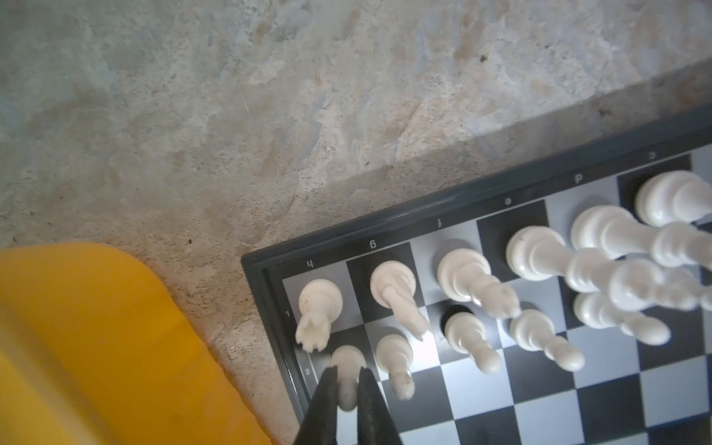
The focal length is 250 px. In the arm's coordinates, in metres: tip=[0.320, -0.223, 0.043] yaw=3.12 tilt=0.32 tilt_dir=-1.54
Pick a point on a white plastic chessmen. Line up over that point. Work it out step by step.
White plastic chessmen: pixel (468, 282)
Spot straight below the gripper: (341, 368)
Gap right in the picture ≈ 0.047 m
Gap up in the picture ≈ 0.036 m
Picture right, in the arm's axes = (cos(yaw), sin(yaw)) = (cos(3.12), sin(3.12)) = (-1.000, 0.022)
Picture up, in the arm's axes = (-sin(yaw), cos(yaw)) = (-0.022, -1.000)
Move = gap right × picture right + gap up × picture up = 0.047 × (-1.000, 0.022) + 0.036 × (-0.022, -1.000) = (-0.048, -0.035) m
Target = tip + move = (0.320, -0.223) + (-0.048, -0.035) = (0.272, -0.258) m
Distance to move = √((-0.048)² + (-0.035)²) = 0.059 m
Lined up before moving (within 0.02 m)? 0.059 ≥ 0.02, so no
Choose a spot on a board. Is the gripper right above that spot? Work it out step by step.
Board: pixel (636, 397)
Spot straight below the gripper: (341, 368)
Gap right in the picture ≈ 0.131 m
Gap up in the picture ≈ -0.017 m
Picture right, in the arm's axes = (cos(yaw), sin(yaw)) = (cos(3.12), sin(3.12)) = (-1.000, 0.022)
Picture up, in the arm's axes = (-sin(yaw), cos(yaw)) = (-0.022, -1.000)
Move = gap right × picture right + gap up × picture up = 0.131 × (-1.000, 0.022) + (-0.017) × (-0.022, -1.000) = (-0.131, 0.020) m
Target = tip + move = (0.320, -0.223) + (-0.131, 0.020) = (0.189, -0.203) m
Distance to move = √((-0.131)² + 0.020²) = 0.133 m
Lined up (within 0.02 m)? 0.133 ≥ 0.02, so no
